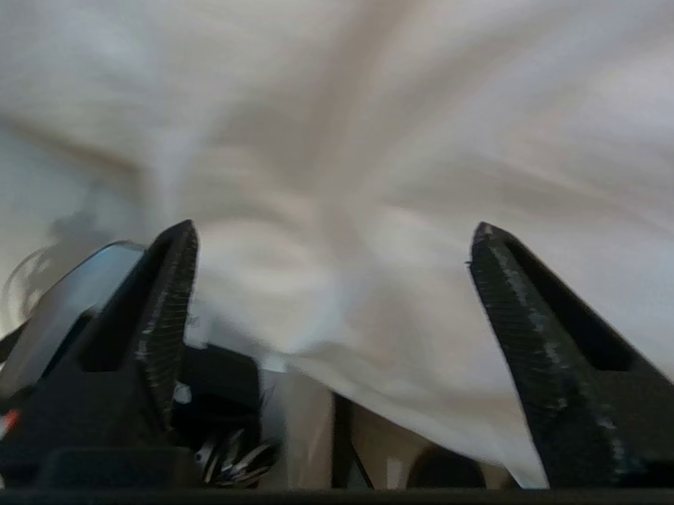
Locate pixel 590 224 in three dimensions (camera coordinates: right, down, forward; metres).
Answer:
(0.083, -0.009, 0.155)

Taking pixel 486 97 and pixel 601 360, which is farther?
pixel 486 97

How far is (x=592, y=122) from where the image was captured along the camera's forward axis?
0.481ft

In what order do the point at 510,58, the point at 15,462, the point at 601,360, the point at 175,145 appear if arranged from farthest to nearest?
the point at 175,145 → the point at 510,58 → the point at 601,360 → the point at 15,462

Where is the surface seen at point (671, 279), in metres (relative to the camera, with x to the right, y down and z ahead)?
(0.103, 0.008, 0.147)

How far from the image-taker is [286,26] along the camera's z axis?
0.499 ft

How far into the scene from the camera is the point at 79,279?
60.9 centimetres

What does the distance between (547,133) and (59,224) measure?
100.9 centimetres

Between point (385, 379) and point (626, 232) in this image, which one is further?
point (385, 379)

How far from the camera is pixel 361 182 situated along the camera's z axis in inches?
6.63

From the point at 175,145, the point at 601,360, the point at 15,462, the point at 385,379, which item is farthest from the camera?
the point at 385,379

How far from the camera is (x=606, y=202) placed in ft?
0.497

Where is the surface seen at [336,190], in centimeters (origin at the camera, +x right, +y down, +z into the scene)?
(-0.1, -2.3, 17.2)

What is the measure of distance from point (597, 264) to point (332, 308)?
10.6 cm

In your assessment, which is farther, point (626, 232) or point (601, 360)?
point (626, 232)

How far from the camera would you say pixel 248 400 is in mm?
559

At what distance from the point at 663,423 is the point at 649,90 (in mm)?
109

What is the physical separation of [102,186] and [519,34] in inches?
36.55

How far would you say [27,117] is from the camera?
12.17 inches

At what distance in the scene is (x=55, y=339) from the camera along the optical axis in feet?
1.968

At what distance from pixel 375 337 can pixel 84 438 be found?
156 millimetres

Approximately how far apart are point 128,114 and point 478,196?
219 millimetres

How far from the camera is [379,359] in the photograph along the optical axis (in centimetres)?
21.2
